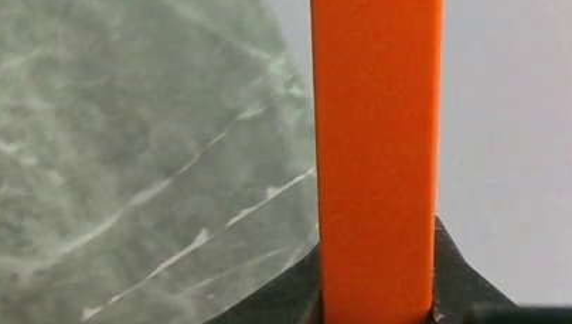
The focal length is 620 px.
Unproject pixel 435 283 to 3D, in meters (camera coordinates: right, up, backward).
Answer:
(0.023, -0.019, -0.095)

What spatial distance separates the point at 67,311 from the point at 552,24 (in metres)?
0.338

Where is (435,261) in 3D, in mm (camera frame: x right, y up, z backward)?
(26, -17, -105)

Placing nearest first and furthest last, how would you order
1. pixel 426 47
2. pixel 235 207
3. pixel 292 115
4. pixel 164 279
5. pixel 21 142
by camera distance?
pixel 426 47
pixel 21 142
pixel 164 279
pixel 235 207
pixel 292 115

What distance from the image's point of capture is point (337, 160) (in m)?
0.082

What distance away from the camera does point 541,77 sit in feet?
1.354

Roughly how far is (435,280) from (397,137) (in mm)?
29

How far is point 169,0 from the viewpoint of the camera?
1.387ft

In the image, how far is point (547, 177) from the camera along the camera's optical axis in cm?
43.3

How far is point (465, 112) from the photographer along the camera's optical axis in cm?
45.3

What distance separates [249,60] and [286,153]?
7.4cm

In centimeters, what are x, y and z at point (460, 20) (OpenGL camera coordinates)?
(12.7, 10.4, -43.3)

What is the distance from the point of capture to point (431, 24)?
7.5 centimetres

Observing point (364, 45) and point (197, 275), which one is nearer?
point (364, 45)

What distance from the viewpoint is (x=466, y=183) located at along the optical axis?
0.470 m

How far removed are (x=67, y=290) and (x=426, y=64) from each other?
28.0 cm

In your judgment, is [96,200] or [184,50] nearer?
[96,200]

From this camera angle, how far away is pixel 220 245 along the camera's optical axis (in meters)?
0.398

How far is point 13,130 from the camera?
32.3 centimetres

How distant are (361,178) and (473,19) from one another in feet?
1.253

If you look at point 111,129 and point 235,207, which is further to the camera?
point 235,207

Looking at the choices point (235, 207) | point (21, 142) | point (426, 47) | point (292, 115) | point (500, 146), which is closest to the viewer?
point (426, 47)
